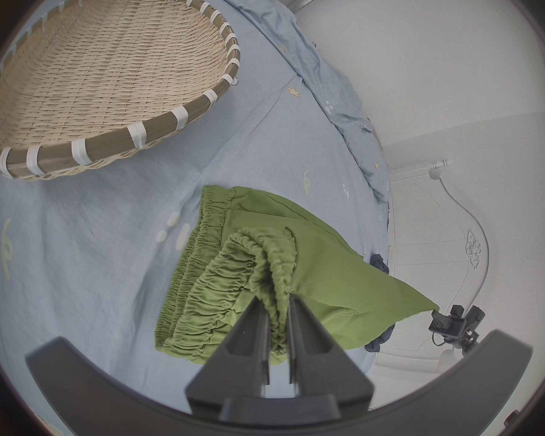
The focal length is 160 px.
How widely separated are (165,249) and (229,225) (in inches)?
2.53

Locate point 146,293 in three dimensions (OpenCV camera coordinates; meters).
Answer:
(-0.111, 0.067, 0.109)

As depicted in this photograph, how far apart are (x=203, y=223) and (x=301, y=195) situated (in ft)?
0.610

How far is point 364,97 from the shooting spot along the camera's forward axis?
1045mm

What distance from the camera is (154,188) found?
12.3 centimetres

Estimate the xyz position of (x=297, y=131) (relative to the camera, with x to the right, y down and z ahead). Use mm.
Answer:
(52, -179, 299)

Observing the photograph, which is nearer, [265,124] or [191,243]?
[191,243]

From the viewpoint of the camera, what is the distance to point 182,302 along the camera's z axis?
0.108m

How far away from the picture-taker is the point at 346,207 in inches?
16.51

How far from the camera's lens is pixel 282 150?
0.257 metres

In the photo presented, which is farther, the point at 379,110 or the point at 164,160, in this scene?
the point at 379,110

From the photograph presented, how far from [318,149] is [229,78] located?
0.977 ft

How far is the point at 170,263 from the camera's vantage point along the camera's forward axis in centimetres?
12.8

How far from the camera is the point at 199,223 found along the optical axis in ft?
0.467

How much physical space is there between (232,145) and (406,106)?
174.0 centimetres

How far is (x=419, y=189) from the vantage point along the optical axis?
874mm

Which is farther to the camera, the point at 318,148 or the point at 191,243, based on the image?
the point at 318,148

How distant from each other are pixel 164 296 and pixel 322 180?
13.60 inches

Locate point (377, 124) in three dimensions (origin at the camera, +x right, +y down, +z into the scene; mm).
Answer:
(1036, -918, 1215)

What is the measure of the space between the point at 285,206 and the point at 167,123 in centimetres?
17.5

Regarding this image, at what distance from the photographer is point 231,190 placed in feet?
0.517

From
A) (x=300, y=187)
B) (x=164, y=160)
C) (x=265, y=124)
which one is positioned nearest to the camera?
(x=164, y=160)

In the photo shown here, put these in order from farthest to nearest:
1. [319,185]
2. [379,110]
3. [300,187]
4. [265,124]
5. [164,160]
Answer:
[379,110] → [319,185] → [300,187] → [265,124] → [164,160]
